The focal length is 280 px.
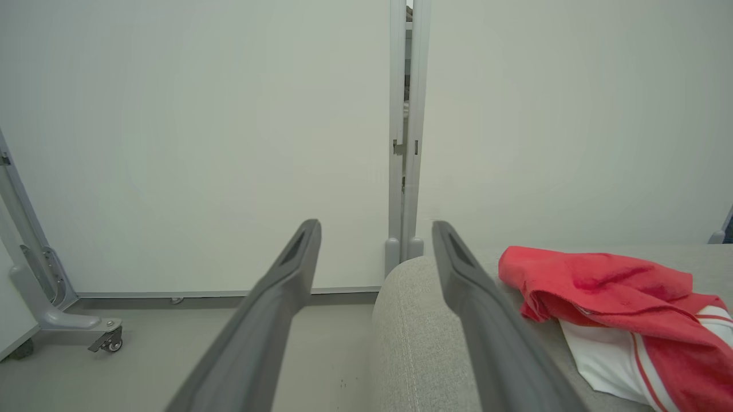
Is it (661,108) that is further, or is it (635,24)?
(661,108)

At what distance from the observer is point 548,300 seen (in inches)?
10.58

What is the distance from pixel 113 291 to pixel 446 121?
1.051m

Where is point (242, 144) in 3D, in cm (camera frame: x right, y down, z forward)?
(-29.4, -14.7, 66.8)

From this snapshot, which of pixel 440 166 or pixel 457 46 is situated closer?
pixel 457 46

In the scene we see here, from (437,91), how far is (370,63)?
6.44 inches

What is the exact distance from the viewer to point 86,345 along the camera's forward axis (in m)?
0.721

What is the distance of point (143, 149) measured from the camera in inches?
26.08

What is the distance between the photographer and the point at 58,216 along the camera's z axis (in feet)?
2.341

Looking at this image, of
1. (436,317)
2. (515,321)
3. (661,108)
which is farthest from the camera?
(661,108)

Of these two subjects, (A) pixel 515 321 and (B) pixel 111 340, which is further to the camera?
(B) pixel 111 340

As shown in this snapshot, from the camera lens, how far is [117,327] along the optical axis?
2.283ft

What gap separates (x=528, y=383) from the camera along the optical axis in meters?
0.054

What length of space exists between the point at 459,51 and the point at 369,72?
201 millimetres

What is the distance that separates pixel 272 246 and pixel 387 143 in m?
0.413

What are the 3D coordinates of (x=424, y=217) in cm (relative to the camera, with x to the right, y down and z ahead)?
(15.6, 3.2, 74.8)

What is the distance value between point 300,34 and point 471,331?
67.3 cm

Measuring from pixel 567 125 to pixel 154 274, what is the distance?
1.160 metres

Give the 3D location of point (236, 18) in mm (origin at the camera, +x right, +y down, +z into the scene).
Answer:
(-270, -394, 574)

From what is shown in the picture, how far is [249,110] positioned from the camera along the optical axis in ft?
2.105

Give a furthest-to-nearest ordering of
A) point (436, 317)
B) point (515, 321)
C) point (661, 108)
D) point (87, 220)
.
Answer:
point (87, 220) > point (661, 108) > point (436, 317) > point (515, 321)

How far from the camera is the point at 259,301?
74mm

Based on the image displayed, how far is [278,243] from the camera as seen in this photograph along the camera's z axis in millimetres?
760
